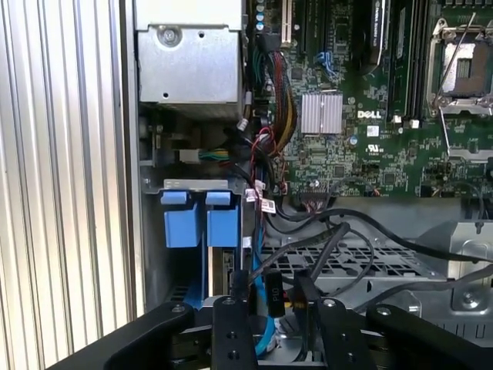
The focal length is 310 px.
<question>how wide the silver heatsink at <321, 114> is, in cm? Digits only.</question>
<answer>4.4</answer>
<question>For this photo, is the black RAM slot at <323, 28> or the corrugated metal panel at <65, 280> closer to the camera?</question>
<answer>black RAM slot</answer>
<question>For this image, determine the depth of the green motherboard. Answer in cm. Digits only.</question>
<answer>34.2</answer>
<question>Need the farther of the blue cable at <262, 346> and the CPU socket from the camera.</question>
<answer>CPU socket</answer>
